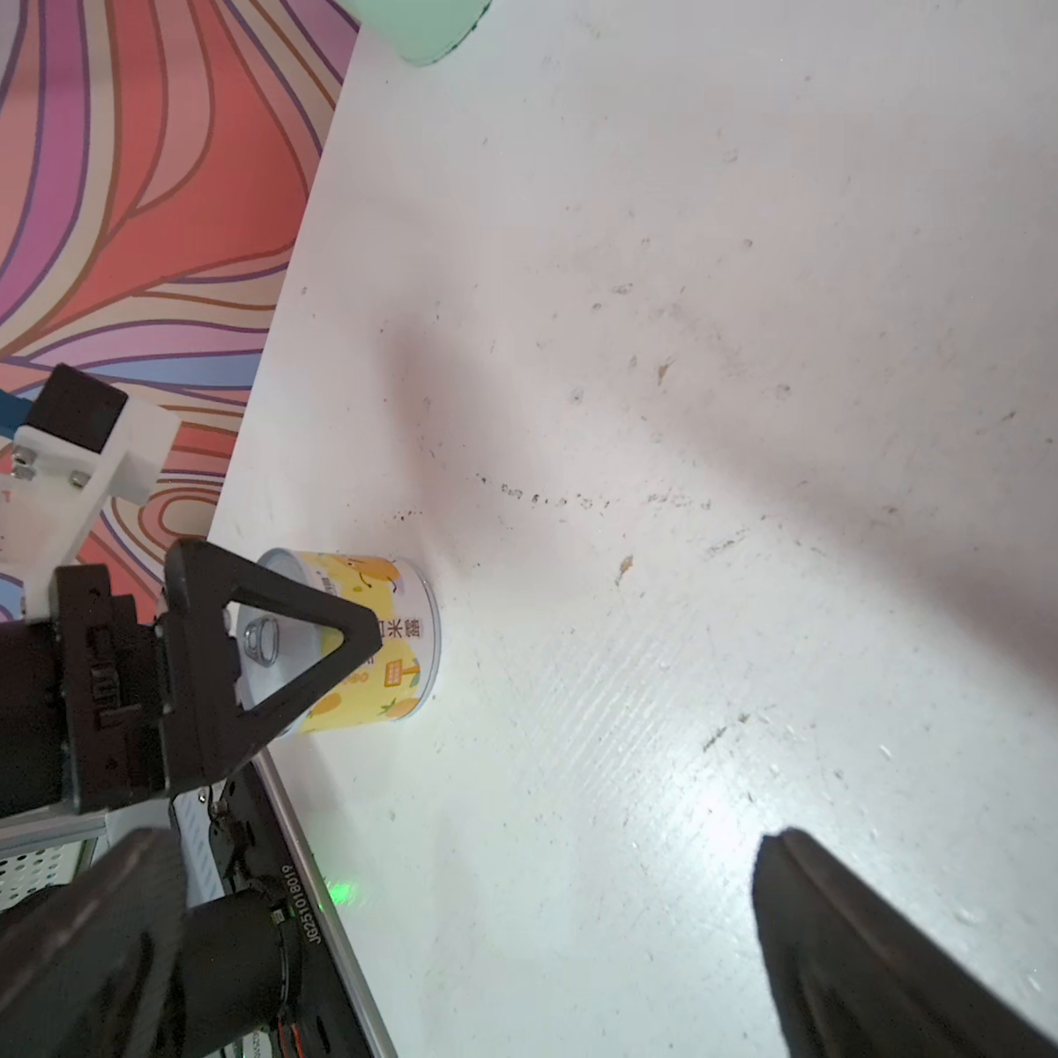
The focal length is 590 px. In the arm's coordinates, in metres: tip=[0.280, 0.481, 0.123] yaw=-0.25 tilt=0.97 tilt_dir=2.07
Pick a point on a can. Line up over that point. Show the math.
Can: pixel (410, 604)
Going straight down, the gripper lands at: (746, 769)
Offset right in the picture ~ -0.139 m
Offset up in the picture ~ 0.049 m
Picture right, in the arm's axes = (cos(yaw), sin(yaw)) = (cos(-0.25), sin(-0.25)) = (0.969, -0.247)
Picture up, in the arm's axes = (-sin(yaw), cos(yaw)) = (0.247, 0.969)
Move = offset right * picture right + offset up * picture up = -0.139 * (0.969, -0.247) + 0.049 * (0.247, 0.969) = (-0.123, 0.082) m
New position = tip + move = (0.280, 0.481) + (-0.123, 0.082) = (0.157, 0.563) m
Length of the move = sqrt((-0.123)**2 + 0.082**2) = 0.148 m
Already lined up (within 0.02 m)? 0.148 >= 0.02, so no
